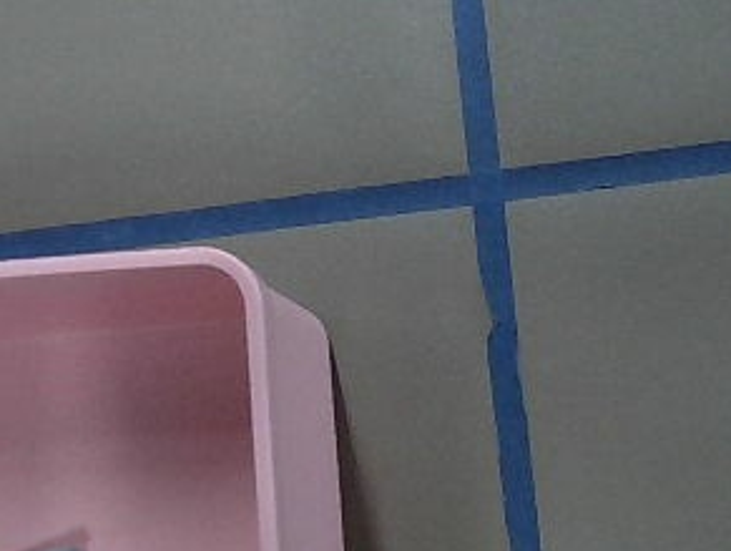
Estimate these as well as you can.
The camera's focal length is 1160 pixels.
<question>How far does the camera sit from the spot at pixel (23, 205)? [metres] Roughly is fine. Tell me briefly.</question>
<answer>Close to 0.40m.</answer>
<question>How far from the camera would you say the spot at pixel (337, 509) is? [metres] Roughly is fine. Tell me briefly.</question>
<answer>Approximately 0.36m.</answer>
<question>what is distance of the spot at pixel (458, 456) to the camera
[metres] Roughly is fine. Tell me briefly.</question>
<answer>Around 0.36m.</answer>
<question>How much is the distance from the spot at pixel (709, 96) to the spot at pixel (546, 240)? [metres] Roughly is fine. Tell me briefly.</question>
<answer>Approximately 0.07m.</answer>
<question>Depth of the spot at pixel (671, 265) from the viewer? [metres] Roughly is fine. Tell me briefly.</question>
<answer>Estimated at 0.35m.</answer>
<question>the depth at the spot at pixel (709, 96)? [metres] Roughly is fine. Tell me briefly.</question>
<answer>0.35m from the camera.</answer>
